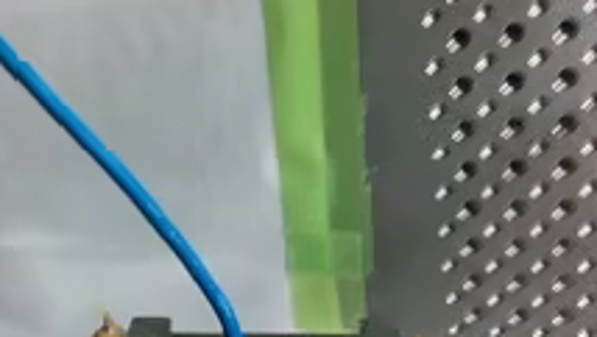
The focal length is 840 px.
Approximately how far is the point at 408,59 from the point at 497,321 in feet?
0.470

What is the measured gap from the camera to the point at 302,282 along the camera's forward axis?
434mm

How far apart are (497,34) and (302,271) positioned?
0.156 metres

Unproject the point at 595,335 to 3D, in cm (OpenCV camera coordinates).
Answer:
(14.2, 8.0, 40.4)

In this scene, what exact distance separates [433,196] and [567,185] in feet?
0.188

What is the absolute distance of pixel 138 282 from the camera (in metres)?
0.477

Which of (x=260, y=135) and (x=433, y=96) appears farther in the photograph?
(x=260, y=135)

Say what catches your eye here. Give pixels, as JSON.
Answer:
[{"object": "blue cable", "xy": [79, 140]}]

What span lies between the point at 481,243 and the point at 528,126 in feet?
0.211

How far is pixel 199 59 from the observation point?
1.270 feet

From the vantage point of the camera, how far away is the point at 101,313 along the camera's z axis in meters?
0.503

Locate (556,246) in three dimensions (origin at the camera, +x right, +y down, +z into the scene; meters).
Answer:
(0.117, 0.036, 0.389)

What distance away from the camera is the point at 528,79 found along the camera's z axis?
0.350 metres

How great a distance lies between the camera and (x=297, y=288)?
1.433 ft

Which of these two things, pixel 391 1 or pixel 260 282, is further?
pixel 260 282

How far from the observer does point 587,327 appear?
403 mm

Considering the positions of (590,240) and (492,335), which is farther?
(492,335)

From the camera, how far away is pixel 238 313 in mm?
459
